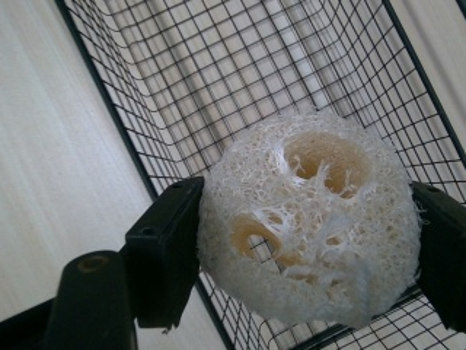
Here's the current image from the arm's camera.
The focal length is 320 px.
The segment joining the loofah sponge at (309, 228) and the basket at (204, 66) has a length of 18.7 centimeters.
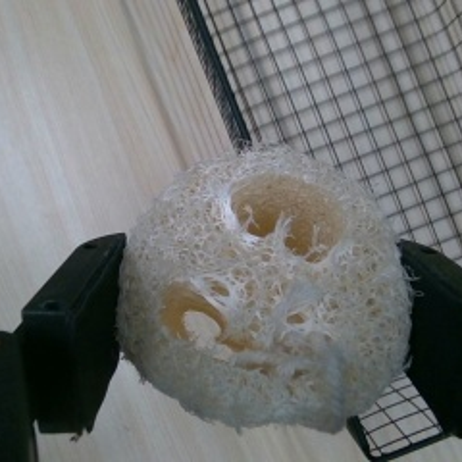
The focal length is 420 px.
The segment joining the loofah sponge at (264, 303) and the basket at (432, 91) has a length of 23.7 centimeters.
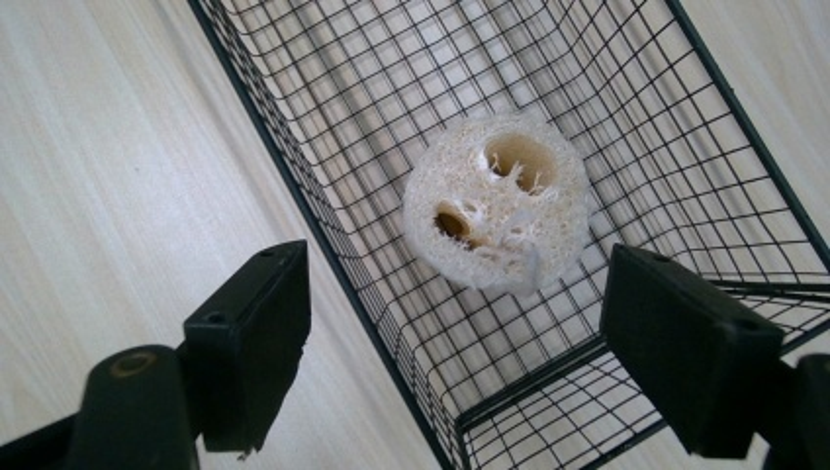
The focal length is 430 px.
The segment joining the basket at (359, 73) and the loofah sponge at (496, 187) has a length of 11.7 centimeters.
